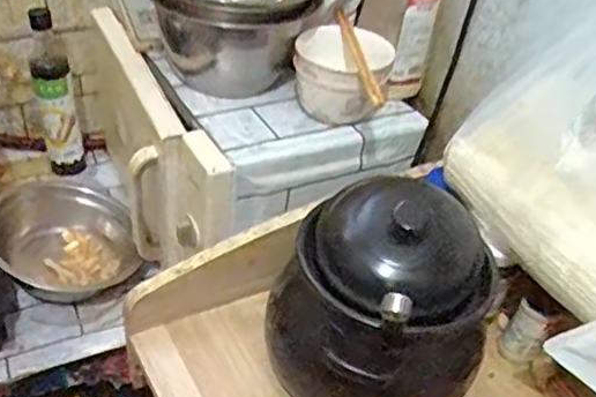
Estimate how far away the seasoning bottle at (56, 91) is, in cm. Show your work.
Edge pixels: (37, 7), (71, 175)
Actual span ≈ 26.0 cm
Apparent span = √((71 − 37)² + (175 − 7)²) = 171 px
Focal length ≈ 670 px
Distance = focal length × actual span / apparent span = 670 × 26.0 / 171 = 101.9 cm
